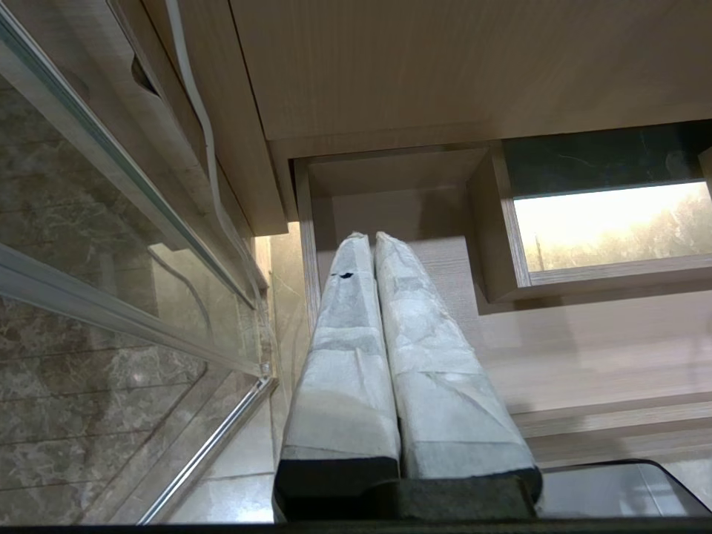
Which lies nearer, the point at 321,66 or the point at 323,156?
the point at 321,66

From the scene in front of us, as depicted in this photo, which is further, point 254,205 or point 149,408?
point 149,408

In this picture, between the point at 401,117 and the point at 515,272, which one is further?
the point at 515,272

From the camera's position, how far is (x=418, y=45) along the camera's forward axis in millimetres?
393

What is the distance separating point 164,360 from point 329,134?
55.0 cm

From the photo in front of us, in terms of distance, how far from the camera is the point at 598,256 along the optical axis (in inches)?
29.21

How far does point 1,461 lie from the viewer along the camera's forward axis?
77.2 cm

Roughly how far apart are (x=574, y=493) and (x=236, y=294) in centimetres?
54.2

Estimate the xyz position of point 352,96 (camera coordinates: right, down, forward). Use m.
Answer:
(-0.004, -0.156, 0.446)

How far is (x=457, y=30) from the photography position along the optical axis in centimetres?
38.3

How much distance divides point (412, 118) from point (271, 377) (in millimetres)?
532

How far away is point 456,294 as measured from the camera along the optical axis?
2.283ft

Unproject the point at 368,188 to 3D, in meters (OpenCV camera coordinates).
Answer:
(0.017, -0.115, 0.717)

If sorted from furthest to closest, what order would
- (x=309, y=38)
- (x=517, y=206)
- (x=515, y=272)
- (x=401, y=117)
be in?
(x=517, y=206) > (x=515, y=272) > (x=401, y=117) > (x=309, y=38)

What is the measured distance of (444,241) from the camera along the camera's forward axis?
71.7cm

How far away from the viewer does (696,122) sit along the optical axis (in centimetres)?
79.6

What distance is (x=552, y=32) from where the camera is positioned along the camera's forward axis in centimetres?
40.1

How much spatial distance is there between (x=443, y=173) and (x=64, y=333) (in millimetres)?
694

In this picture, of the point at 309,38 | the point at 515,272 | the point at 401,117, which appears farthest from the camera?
the point at 515,272

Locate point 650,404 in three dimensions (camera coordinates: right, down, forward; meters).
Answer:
(0.388, 0.183, 0.659)

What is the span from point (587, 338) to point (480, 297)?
0.524 feet

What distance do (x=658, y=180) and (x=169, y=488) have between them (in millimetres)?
930

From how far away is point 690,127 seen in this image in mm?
803
